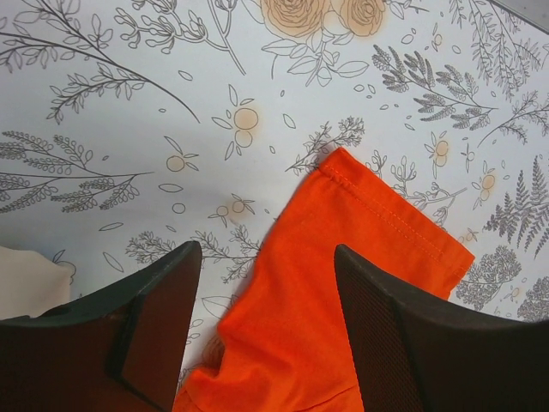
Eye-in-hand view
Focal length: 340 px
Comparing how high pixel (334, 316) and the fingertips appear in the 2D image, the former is lower.
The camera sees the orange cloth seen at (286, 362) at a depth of 0.219m.
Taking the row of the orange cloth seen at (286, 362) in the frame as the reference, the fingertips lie above it.
